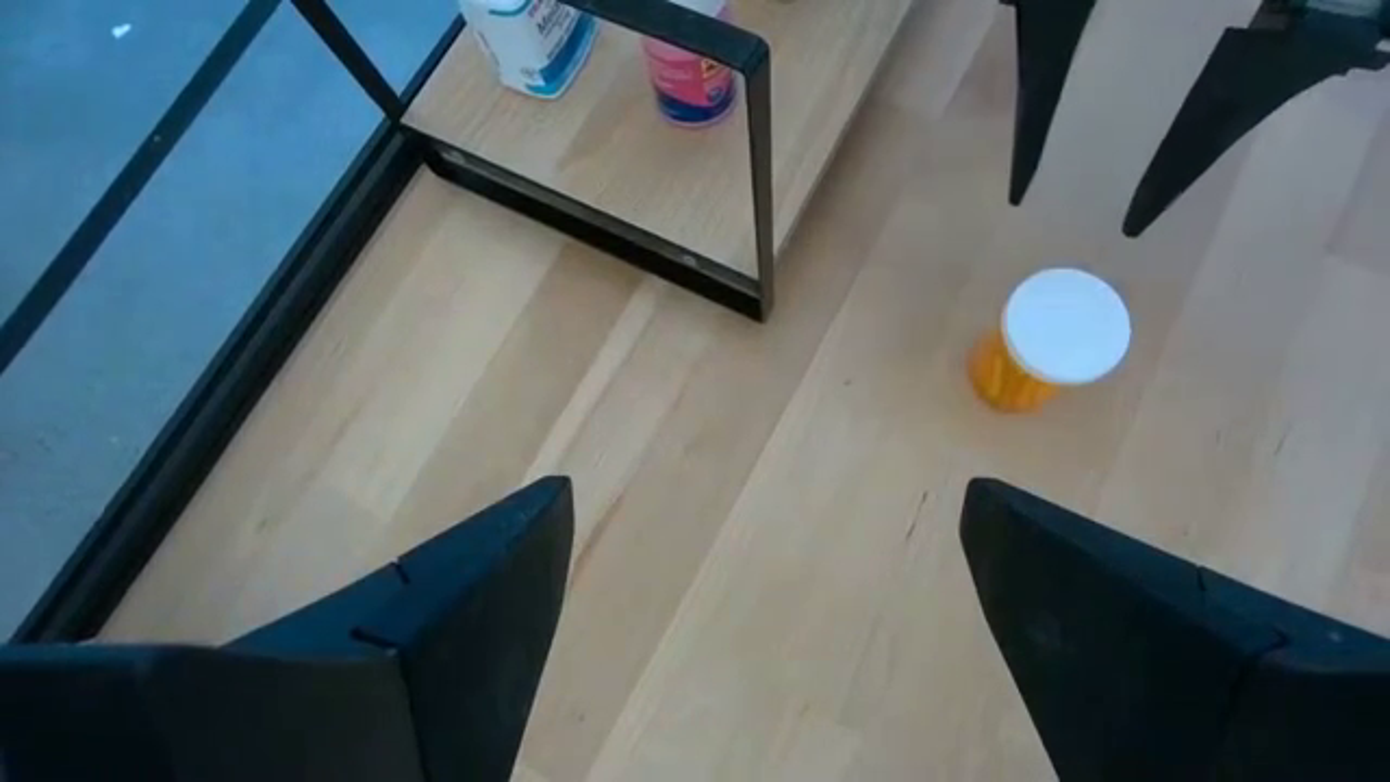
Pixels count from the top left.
Does moving the white cap located at column 1065, row 311 a short way to the left in the image take it farther from the white bottle located at column 548, row 61?
=> no
If a robot told to pick up whichever of the white cap located at column 1065, row 311 or the white bottle located at column 548, row 61 is on the left grabbed the wrong one, which did it grab?
=> the white cap
